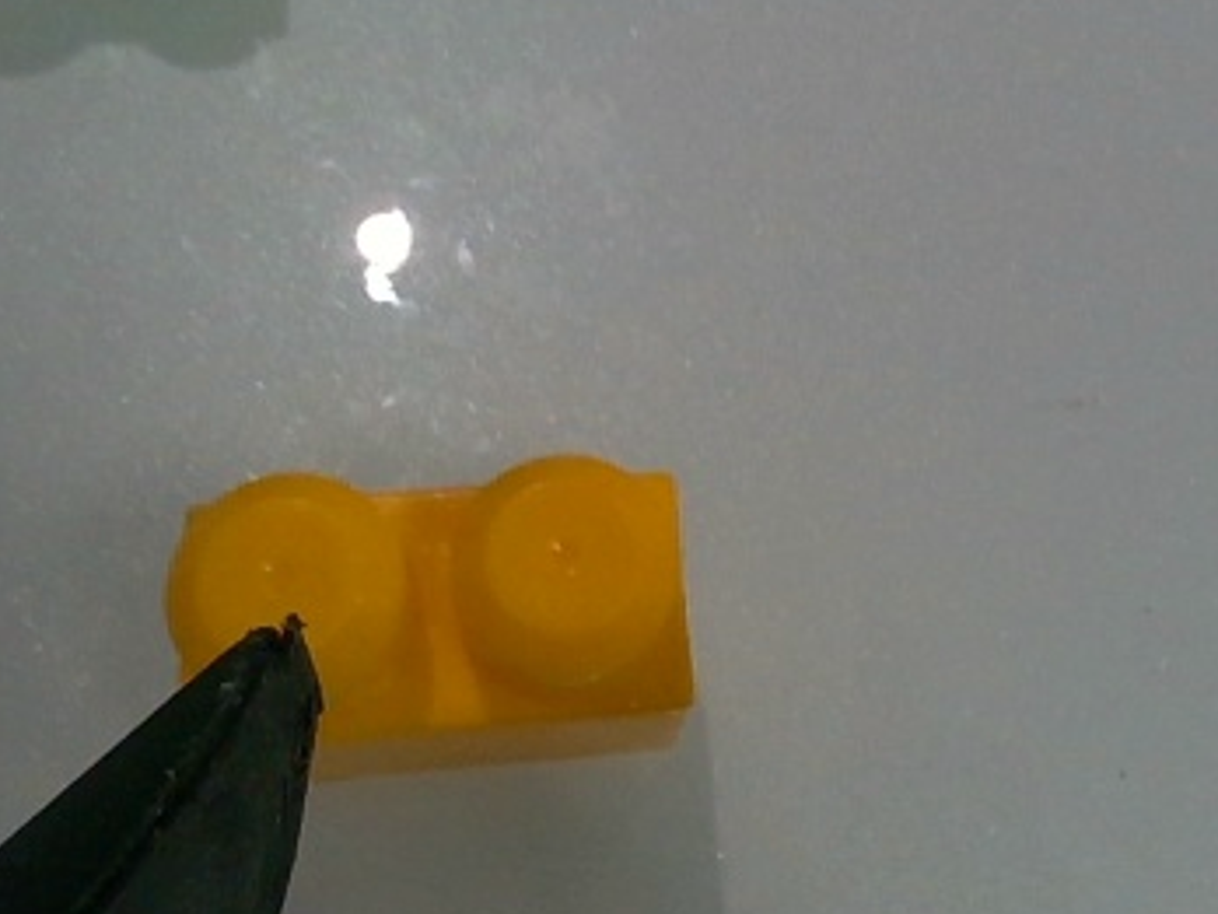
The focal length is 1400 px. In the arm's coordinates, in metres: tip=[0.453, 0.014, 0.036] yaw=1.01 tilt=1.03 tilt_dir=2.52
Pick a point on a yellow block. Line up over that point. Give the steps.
Yellow block: pixel (435, 607)
Where the gripper would land: (668, 839)
Error right in the image: about -0.034 m
Error up in the image: about 0.018 m
Image right, in the arm's axes = (cos(yaw), sin(yaw)) = (cos(1.01), sin(1.01)) = (0.532, 0.847)
Image up, in the arm's axes = (-sin(yaw), cos(yaw)) = (-0.847, 0.532)
Move = error right * image right + error up * image up = -0.034 * (0.532, 0.847) + 0.018 * (-0.847, 0.532) = (-0.033, -0.019) m
Target = tip + move = (0.453, 0.014) + (-0.033, -0.019) = (0.420, -0.005) m
Length of the move = sqrt((-0.033)^2 + (-0.019)^2) = 0.038 m
Lined up before the move (within 0.02 m)? 0.038 >= 0.02, so no
